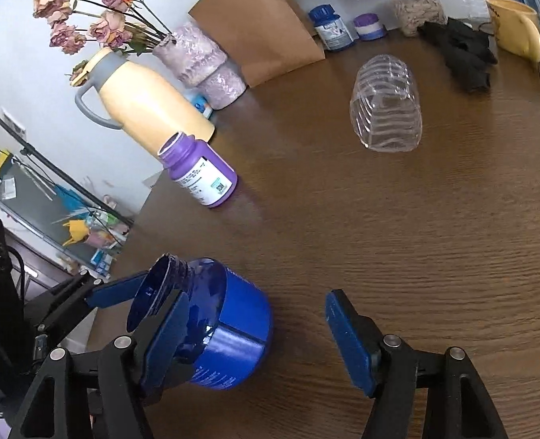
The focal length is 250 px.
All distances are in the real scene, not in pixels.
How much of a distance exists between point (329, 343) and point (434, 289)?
0.075 meters

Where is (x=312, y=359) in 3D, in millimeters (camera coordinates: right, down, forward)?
(29, 91, 141)

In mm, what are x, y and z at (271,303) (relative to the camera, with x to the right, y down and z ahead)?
(2, 66, 185)

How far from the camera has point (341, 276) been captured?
0.542 feet

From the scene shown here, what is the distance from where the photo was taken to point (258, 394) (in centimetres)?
14.3

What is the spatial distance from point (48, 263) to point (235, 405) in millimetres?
3882

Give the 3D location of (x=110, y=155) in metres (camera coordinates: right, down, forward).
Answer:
(-0.848, -0.352, 1.080)

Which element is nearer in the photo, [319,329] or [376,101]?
[319,329]

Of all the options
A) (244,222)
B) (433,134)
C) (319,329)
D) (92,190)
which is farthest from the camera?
(92,190)

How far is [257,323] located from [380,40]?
0.499m

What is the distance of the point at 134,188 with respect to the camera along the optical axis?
134.2 centimetres

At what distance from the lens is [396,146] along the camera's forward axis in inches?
7.51

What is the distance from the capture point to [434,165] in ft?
0.538

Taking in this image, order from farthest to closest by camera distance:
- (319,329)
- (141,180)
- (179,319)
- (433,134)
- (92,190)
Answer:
(92,190), (141,180), (433,134), (319,329), (179,319)

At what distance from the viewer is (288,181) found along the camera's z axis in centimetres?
25.6

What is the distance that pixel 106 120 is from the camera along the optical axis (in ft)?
1.152

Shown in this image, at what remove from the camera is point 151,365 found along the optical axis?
0.063m

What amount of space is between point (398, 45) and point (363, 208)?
1.115 feet

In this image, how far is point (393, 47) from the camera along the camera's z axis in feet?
0.984

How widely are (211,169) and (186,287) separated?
180mm

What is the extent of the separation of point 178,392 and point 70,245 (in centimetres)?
262.3

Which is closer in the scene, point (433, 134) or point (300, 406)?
point (300, 406)

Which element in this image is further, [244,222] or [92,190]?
[92,190]
